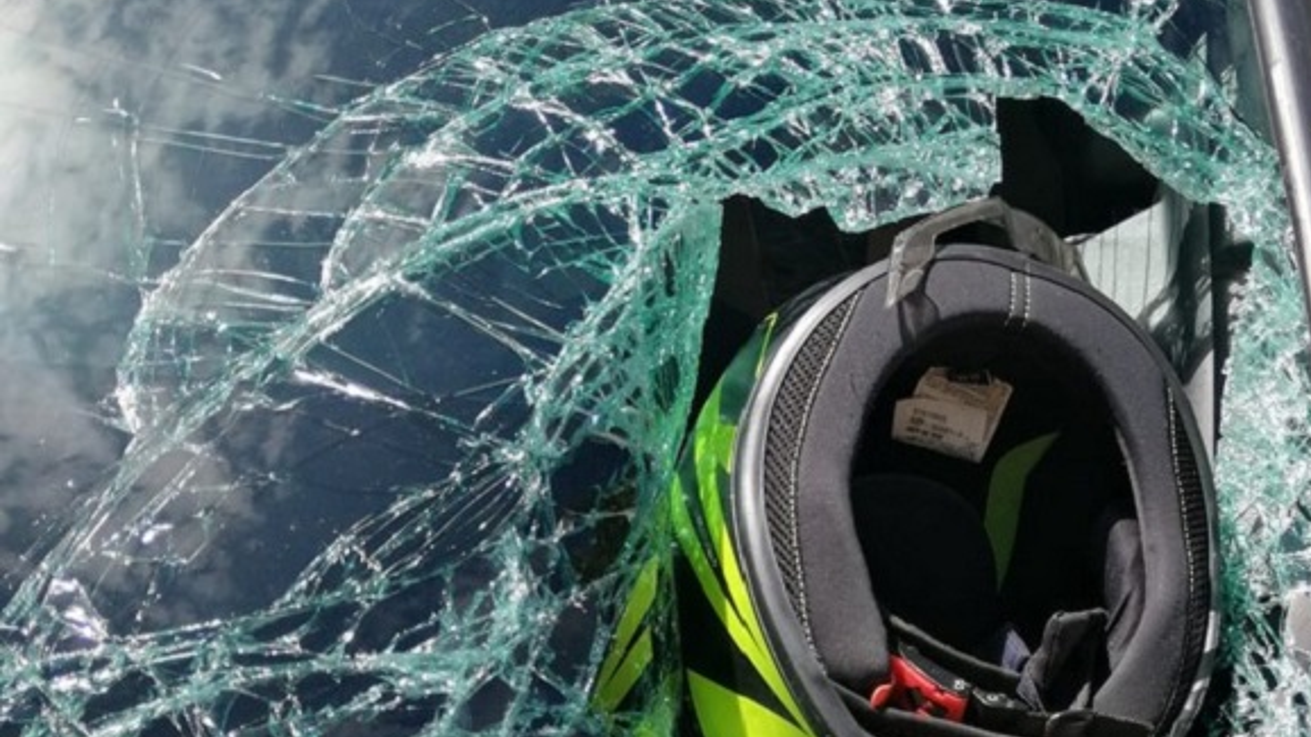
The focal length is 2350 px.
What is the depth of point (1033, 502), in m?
1.181
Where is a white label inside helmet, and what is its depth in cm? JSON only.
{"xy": [953, 413], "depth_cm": 115.6}
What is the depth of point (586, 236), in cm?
108.3
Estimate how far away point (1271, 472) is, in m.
1.137
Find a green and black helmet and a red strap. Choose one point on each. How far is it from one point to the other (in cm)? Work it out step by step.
Green and black helmet: pixel (940, 570), depth ~ 113.4 cm
Red strap: pixel (917, 692), depth ~ 103.3 cm
Gap across the image ~ 5.4 cm
Depth gap = 113.4 - 103.3 = 10.1 cm
Straight-line distance = sqrt(gap across the image**2 + depth gap**2) = sqrt(5.4**2 + 10.1**2) = 11.5 cm
